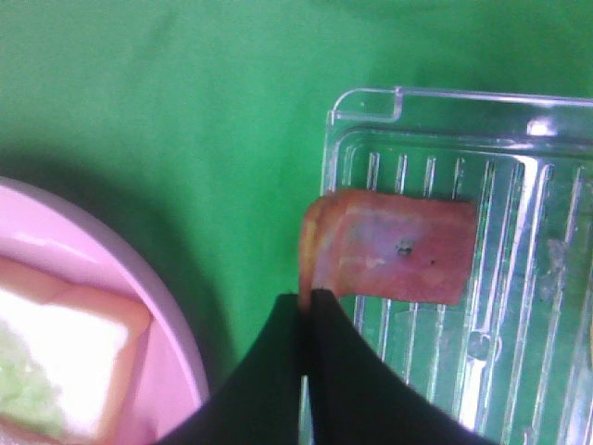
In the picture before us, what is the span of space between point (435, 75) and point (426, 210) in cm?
5.2

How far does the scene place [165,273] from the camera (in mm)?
203

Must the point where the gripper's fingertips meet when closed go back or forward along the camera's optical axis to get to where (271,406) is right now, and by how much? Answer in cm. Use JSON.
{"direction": "back", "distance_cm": 5.0}

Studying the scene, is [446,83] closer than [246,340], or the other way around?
[446,83]

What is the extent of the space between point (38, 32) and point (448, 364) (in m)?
0.219

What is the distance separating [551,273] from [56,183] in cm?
21.0

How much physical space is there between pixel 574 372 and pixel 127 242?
18.9 cm

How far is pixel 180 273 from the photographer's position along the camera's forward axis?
20.2 cm

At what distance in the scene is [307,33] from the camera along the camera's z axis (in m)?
0.182

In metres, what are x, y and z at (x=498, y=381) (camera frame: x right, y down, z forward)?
(0.084, 0.073, 0.194)

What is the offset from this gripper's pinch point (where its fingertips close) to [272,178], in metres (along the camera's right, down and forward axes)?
(-0.010, -0.042, 0.072)

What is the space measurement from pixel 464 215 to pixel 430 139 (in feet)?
0.108

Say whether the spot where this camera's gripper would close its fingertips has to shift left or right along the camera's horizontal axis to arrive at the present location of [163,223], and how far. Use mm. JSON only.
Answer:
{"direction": "left", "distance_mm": 57}

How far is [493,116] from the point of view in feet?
0.587

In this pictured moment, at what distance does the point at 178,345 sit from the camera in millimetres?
169

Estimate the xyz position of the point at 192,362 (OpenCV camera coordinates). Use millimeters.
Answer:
(-39, 59, 175)

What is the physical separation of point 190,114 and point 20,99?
0.075m

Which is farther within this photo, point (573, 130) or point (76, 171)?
point (76, 171)

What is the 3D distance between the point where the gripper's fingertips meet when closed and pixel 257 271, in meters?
0.080

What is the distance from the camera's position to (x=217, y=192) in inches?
7.71

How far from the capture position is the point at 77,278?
0.664 ft

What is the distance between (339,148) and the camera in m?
0.187

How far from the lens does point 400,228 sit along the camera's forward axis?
0.185 m

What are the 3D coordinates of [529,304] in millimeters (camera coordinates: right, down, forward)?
(94, 40, 188)
